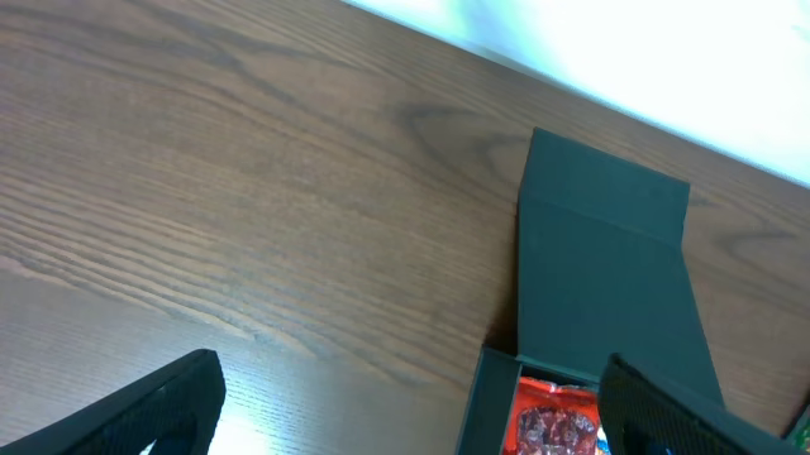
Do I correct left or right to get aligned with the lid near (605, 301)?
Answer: Right.
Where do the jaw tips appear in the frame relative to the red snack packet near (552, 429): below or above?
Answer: Above.
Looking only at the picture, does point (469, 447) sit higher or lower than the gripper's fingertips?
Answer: Lower.
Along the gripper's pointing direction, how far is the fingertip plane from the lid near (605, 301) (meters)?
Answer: Approximately 0.246 meters.
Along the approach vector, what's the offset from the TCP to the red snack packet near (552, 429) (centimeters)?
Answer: Approximately 17.8 centimeters.
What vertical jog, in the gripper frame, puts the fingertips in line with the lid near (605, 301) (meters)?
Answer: Down 0.160 meters.
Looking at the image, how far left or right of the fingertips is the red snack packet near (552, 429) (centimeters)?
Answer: Right 12.9 centimeters.
